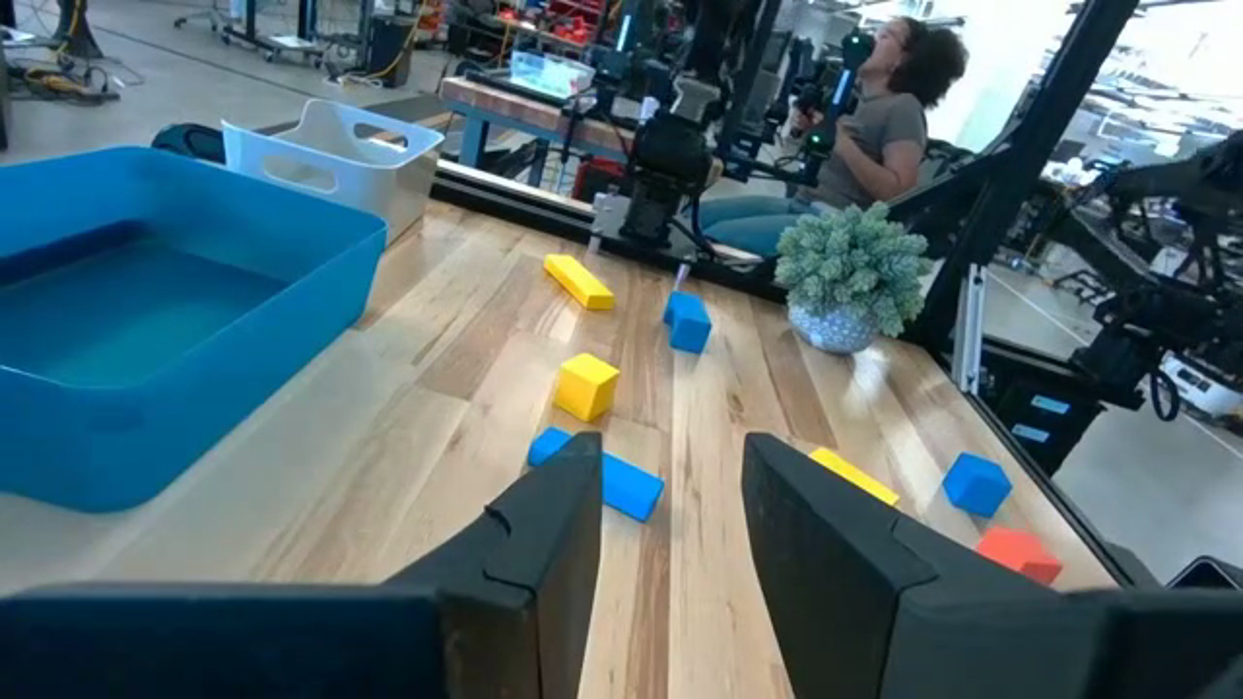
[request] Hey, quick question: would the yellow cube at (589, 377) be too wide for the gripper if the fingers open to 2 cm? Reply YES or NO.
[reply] YES
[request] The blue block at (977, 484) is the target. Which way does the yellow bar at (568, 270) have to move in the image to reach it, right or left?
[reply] Right
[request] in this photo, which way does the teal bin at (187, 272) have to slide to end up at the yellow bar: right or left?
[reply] Right
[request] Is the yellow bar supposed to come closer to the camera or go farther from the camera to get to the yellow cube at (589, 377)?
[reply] Closer
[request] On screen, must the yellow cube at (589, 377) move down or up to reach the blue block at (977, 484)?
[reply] Down
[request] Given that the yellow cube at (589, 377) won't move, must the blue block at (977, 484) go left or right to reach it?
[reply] Left
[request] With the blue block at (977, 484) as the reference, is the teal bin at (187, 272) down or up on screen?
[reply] Up
